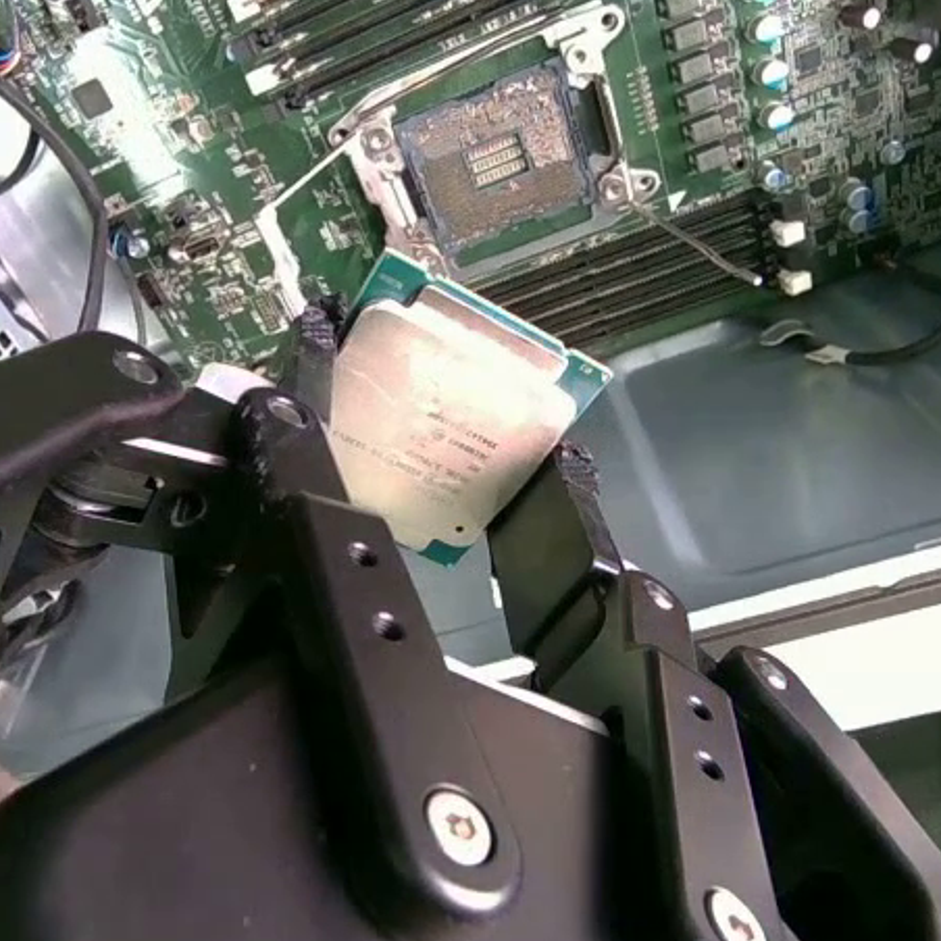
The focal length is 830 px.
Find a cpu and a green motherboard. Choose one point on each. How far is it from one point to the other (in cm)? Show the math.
Cpu: at (440, 419), depth ≈ 14.5 cm
Green motherboard: at (192, 161), depth ≈ 29.2 cm
Difference across the image ≈ 12.6 cm
Depth difference = 29.2 - 14.5 = 14.7 cm
Distance = √(difference across the image² + depth difference²) = √(12.6² + 14.7²) = 19.4 cm
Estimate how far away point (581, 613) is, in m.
0.125
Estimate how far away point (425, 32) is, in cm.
26.4
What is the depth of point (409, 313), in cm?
13.7
